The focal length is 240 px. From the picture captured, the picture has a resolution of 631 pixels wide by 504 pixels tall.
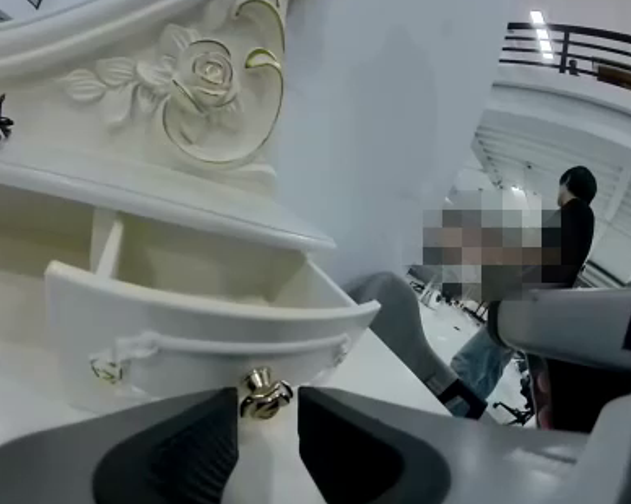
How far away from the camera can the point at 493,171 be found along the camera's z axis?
3479mm

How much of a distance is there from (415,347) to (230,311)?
64.2 cm

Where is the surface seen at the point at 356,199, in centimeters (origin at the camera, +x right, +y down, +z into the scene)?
(7.2, -9.1, 42.4)

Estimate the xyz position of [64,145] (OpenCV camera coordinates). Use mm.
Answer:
(-221, -104, 145)

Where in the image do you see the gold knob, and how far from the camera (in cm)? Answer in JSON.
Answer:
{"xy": [262, 394], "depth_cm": 10.0}

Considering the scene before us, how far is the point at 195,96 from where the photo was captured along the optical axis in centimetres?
18.6

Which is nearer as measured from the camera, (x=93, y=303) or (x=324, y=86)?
(x=93, y=303)

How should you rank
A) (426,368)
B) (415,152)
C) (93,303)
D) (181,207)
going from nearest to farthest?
1. (93,303)
2. (181,207)
3. (415,152)
4. (426,368)

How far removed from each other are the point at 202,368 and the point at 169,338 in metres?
0.02

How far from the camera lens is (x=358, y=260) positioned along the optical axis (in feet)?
1.63

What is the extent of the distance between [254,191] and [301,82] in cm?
15.8

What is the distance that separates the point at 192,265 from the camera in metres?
0.15

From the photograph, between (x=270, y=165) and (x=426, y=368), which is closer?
(x=270, y=165)

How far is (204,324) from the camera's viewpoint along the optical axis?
0.283ft

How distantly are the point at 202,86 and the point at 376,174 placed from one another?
1.035ft

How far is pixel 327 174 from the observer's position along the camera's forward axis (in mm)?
369

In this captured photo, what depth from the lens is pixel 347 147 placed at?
36.8 centimetres

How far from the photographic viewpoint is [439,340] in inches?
146.75
